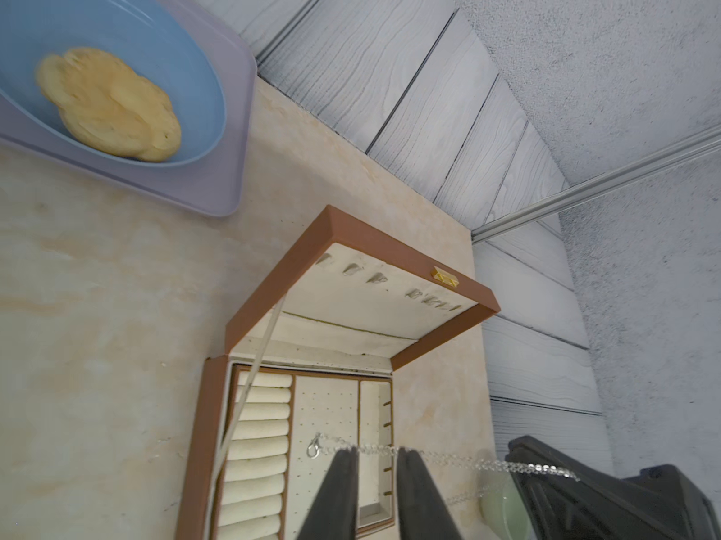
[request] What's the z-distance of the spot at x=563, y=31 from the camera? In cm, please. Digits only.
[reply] 44.5
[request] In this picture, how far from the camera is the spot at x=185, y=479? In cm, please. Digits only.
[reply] 27.3
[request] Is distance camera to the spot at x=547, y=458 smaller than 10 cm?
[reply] No
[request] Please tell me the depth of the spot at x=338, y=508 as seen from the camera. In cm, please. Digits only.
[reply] 6.4
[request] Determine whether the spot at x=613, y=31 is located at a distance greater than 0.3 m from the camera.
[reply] Yes
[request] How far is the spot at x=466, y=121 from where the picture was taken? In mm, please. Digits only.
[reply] 566
